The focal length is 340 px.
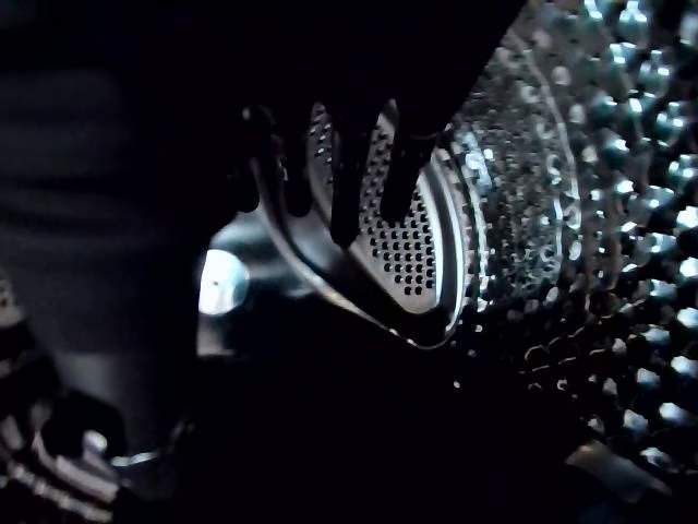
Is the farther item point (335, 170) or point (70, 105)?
point (335, 170)

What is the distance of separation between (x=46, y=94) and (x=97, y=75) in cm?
1.4

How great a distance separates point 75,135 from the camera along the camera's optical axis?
88 millimetres

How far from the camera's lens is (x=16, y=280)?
0.384 feet

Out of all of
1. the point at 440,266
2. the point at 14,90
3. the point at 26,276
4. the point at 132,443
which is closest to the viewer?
the point at 14,90

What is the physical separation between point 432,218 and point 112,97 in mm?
409

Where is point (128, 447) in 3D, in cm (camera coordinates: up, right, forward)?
(-8.5, -10.9, 17.5)

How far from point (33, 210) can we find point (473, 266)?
42.6 cm

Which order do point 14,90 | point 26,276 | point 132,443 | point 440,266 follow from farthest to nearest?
point 440,266
point 132,443
point 26,276
point 14,90

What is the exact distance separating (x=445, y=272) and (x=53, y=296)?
1.343ft

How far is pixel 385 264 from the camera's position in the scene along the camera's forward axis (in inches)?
17.51

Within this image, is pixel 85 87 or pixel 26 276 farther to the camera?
pixel 26 276

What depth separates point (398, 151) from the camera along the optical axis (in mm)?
117

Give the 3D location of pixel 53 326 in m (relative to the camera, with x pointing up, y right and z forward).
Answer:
(-0.017, -0.110, 0.131)

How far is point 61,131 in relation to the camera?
87mm

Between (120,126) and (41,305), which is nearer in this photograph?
(120,126)

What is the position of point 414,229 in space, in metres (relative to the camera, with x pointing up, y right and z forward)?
(0.069, 0.098, 0.454)

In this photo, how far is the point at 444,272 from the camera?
1.487 ft

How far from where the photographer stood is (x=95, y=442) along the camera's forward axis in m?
0.17

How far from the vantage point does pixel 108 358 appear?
0.487 ft

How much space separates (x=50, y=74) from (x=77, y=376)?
0.405ft

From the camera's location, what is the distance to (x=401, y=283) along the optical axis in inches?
17.74
